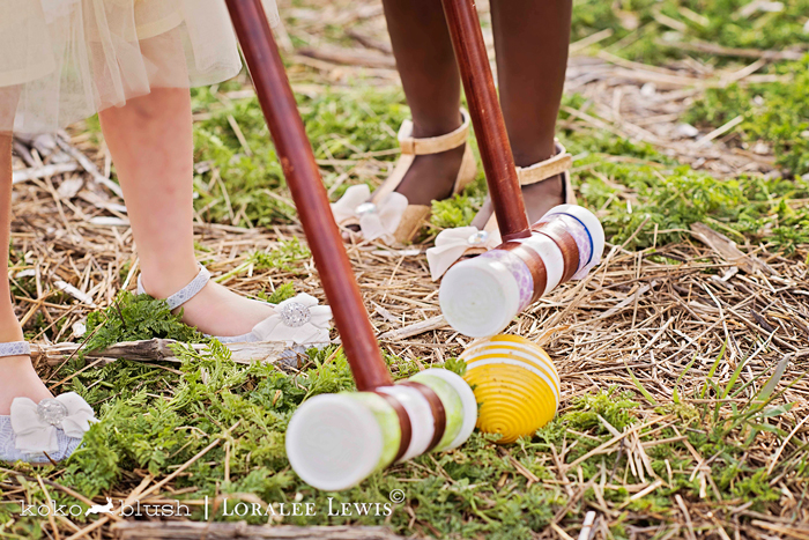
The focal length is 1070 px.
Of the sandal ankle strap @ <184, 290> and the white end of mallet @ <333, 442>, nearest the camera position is the white end of mallet.
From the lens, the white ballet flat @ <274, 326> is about 83.4 cm away.
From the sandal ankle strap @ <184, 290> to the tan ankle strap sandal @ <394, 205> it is 25.0 cm.
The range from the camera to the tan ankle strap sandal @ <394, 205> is 101.3 cm.
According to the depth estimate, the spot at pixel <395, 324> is 87.2 cm from the camera.
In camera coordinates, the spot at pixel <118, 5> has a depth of 73.5 cm.
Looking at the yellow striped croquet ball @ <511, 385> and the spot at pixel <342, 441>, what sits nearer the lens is the spot at pixel <342, 441>.
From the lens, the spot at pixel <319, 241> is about 66.7 cm away.
